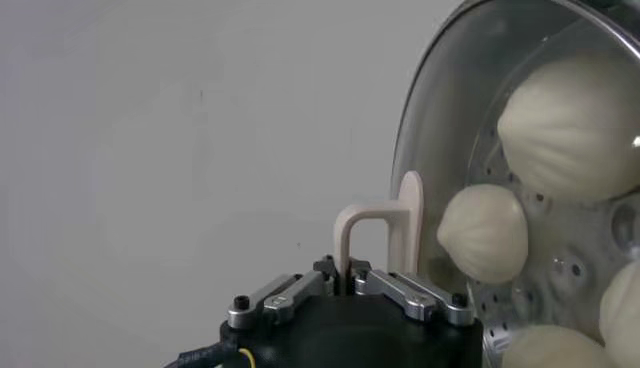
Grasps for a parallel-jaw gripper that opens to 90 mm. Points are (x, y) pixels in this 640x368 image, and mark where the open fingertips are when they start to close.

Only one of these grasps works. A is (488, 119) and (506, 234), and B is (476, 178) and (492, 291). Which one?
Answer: B

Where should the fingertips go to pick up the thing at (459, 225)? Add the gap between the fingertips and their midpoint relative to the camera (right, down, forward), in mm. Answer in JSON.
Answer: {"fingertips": [[475, 176], [498, 290]], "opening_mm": 90, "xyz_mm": [131, 33, 258]}

